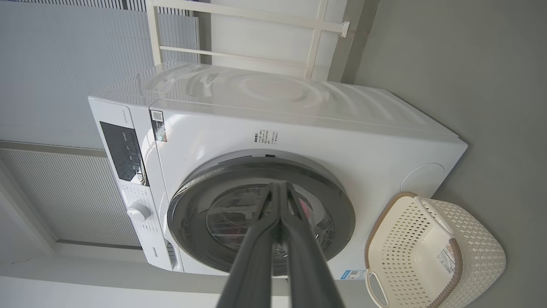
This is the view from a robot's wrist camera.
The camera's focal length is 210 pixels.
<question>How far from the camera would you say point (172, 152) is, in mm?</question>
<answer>459 millimetres</answer>
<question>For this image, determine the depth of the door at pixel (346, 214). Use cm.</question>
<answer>49.3 centimetres</answer>
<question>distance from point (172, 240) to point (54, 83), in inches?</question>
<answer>61.1 inches</answer>
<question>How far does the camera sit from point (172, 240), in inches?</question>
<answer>24.3 inches</answer>
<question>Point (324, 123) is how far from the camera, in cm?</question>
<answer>44.5 centimetres</answer>
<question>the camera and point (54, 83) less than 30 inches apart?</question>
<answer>No</answer>
